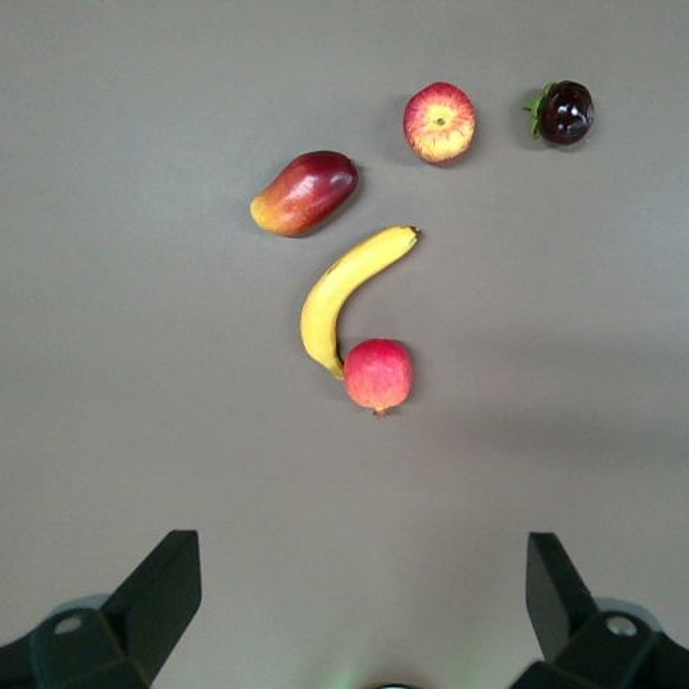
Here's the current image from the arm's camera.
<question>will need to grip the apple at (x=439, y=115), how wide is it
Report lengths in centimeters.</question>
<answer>7.3</answer>
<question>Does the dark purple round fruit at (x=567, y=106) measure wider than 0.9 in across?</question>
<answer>yes</answer>
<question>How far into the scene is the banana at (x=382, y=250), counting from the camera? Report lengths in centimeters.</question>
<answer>60.1</answer>
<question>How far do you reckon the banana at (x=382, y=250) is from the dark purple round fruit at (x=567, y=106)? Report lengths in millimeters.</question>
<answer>235</answer>
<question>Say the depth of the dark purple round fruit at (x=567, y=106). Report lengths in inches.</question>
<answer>21.7</answer>
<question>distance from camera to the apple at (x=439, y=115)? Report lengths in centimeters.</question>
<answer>54.9</answer>
